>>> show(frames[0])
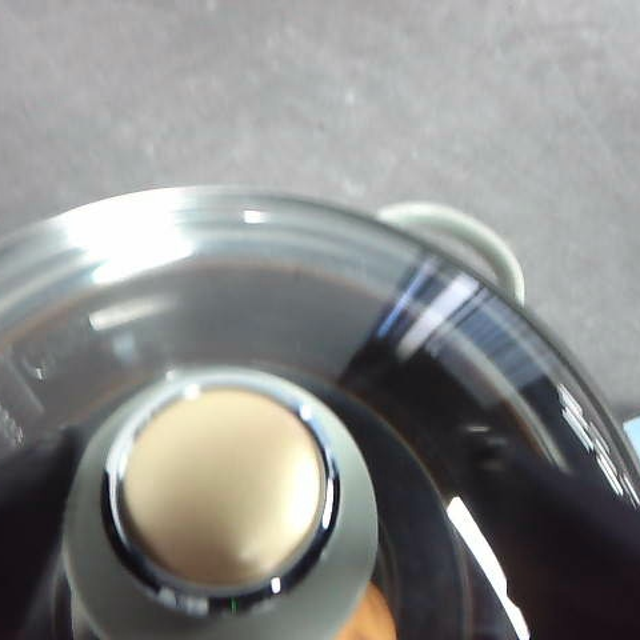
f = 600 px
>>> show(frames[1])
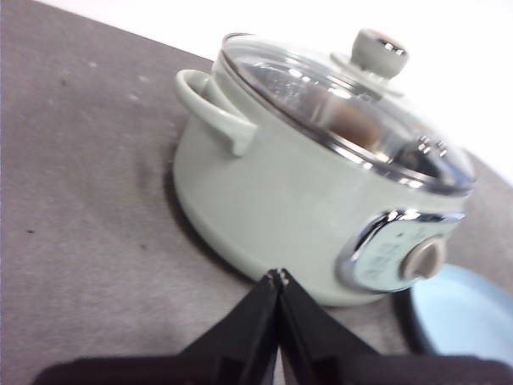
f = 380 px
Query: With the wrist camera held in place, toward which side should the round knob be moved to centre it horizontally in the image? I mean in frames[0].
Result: right
